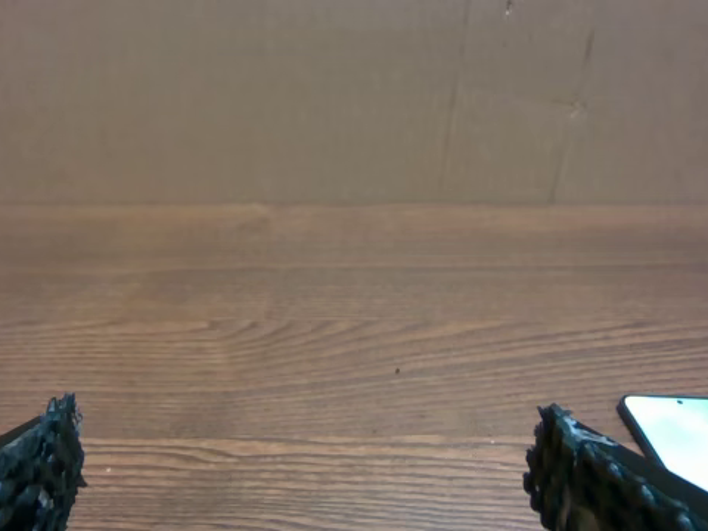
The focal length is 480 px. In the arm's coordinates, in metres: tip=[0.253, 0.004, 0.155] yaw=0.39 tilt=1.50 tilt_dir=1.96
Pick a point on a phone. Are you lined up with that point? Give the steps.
Phone: at (699, 434)
Going straight down, the gripper lands: below the picture
Gap right in the picture ≈ 0.240 m
Gap up in the picture ≈ 0.136 m
Picture right, in the arm's axes = (cos(yaw), sin(yaw)) = (cos(0.39), sin(0.39)) = (0.925, 0.380)
Picture up, in the arm's axes = (-sin(yaw), cos(yaw)) = (-0.380, 0.925)
Move = gap right * picture right + gap up * picture up = 0.240 * (0.925, 0.380) + 0.136 * (-0.380, 0.925) = (0.170, 0.217) m
Target = tip + move = (0.253, 0.004) + (0.170, 0.217) = (0.423, 0.221) m
Length of the move = sqrt(0.170^2 + 0.217^2) = 0.276 m
Lined up (within 0.02 m)? 0.276 >= 0.02, so no
